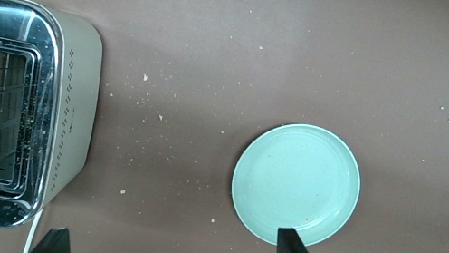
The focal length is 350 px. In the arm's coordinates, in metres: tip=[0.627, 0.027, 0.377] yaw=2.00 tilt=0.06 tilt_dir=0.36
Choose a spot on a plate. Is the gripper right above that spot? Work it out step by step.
Plate: pixel (297, 180)
Where the gripper would land: (191, 105)
Error right in the image ≈ 0.167 m
Error up in the image ≈ -0.121 m
Image right, in the arm's axes = (cos(yaw), sin(yaw)) = (cos(2.00), sin(2.00)) = (-0.416, 0.909)
Image up, in the arm's axes = (-sin(yaw), cos(yaw)) = (-0.909, -0.416)
Move = error right × image right + error up × image up = 0.167 × (-0.416, 0.909) + (-0.121) × (-0.909, -0.416) = (0.041, 0.202) m
New position = tip + move = (0.627, 0.027) + (0.041, 0.202) = (0.668, 0.229) m
Length of the move = √(0.041² + 0.202²) = 0.206 m
Lined up (within 0.02 m)? 0.206 ≥ 0.02, so no
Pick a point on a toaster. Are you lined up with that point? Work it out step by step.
Toaster: pixel (35, 53)
Where the gripper would land: (191, 105)
Error right in the image ≈ -0.152 m
Error up in the image ≈ 0.085 m
Image right, in the arm's axes = (cos(yaw), sin(yaw)) = (cos(2.00), sin(2.00)) = (-0.416, 0.909)
Image up, in the arm's axes = (-sin(yaw), cos(yaw)) = (-0.909, -0.416)
Move = error right × image right + error up × image up = -0.152 × (-0.416, 0.909) + 0.085 × (-0.909, -0.416) = (-0.014, -0.174) m
New position = tip + move = (0.627, 0.027) + (-0.014, -0.174) = (0.613, -0.147) m
Length of the move = √((-0.014)² + (-0.174)²) = 0.175 m
Lined up (within 0.02 m)? 0.175 ≥ 0.02, so no
